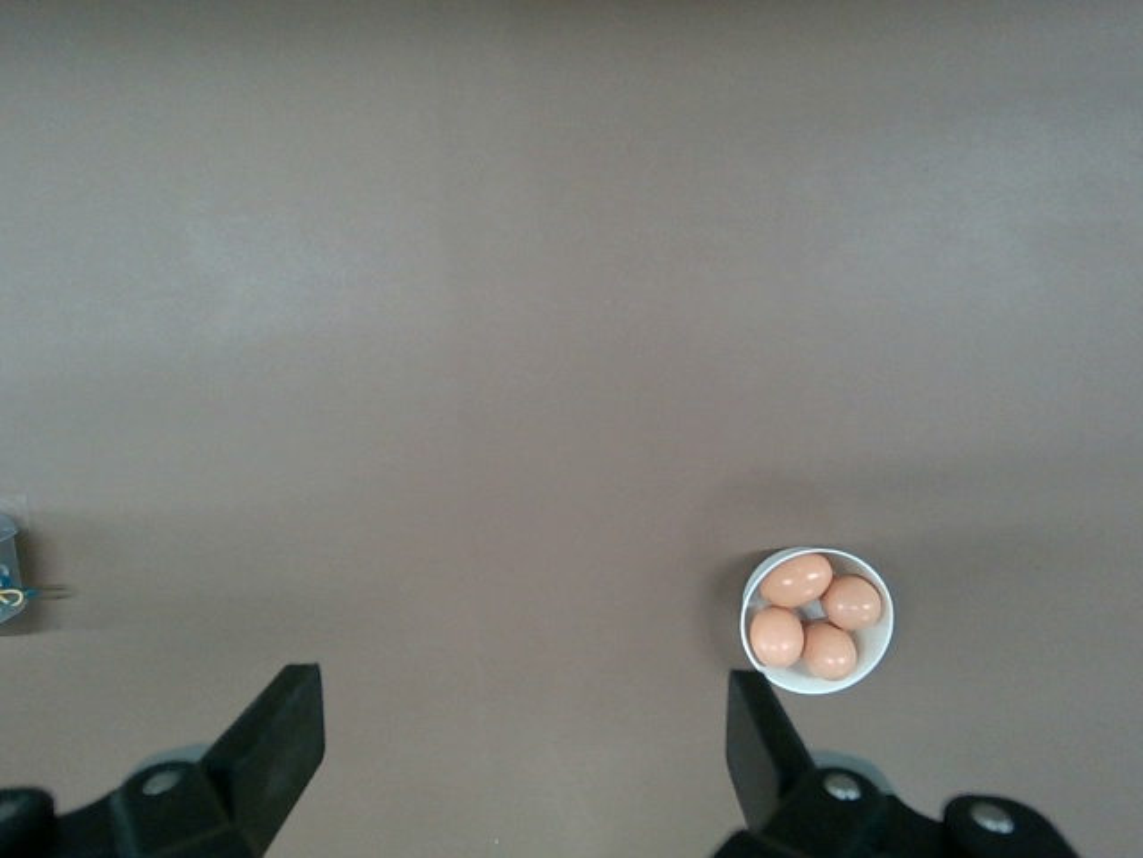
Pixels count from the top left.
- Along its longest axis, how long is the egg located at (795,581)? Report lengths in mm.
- around 57 millimetres
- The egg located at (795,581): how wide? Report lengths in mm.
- Just about 36 millimetres.
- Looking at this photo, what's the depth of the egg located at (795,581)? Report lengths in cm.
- Somewhere near 53.9 centimetres.
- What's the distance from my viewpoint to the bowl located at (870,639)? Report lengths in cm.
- Roughly 54.9 centimetres from the viewpoint.
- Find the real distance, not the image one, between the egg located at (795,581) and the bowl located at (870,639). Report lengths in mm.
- Around 81 millimetres.
